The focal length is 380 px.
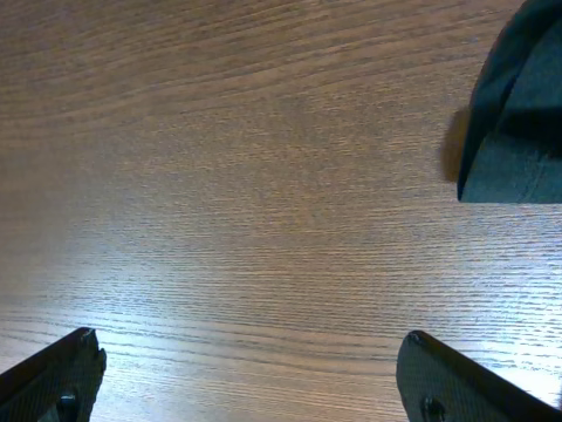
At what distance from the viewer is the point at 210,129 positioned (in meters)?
0.211

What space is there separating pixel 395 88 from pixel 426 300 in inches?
4.41

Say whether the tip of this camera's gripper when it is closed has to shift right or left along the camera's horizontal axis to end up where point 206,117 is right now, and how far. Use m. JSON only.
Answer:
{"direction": "left", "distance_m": 0.034}

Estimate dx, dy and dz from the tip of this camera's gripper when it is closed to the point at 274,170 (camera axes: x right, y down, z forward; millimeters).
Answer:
(4, -57, 115)

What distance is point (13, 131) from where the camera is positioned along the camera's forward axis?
0.246 meters

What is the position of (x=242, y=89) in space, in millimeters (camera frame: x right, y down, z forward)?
(-20, -64, 200)

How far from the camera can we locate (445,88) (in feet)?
0.584

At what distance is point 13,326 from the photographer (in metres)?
0.308

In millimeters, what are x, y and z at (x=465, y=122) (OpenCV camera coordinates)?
(84, -40, 180)

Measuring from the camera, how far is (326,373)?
0.792 ft

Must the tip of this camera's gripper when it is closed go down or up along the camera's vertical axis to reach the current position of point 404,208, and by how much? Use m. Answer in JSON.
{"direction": "up", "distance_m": 0.036}

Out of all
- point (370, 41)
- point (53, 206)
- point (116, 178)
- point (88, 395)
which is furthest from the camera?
point (53, 206)

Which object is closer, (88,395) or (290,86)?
(88,395)

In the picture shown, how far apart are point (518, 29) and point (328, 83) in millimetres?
79

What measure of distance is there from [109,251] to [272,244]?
0.119 metres

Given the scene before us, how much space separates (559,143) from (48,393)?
186 mm

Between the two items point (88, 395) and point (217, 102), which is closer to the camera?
point (88, 395)

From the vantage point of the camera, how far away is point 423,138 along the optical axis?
0.612ft

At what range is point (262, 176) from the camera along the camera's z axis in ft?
0.695

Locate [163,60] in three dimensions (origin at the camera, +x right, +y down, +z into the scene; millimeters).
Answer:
(-65, -83, 205)

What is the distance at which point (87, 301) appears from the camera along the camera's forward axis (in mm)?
276

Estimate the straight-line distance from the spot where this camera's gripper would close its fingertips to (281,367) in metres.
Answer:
0.169

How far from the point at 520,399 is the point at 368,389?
0.191m

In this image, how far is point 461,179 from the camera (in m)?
0.182

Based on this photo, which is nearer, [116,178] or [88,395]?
[88,395]

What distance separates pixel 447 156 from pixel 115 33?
189 mm

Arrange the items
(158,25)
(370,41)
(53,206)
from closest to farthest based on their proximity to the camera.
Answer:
(370,41)
(158,25)
(53,206)
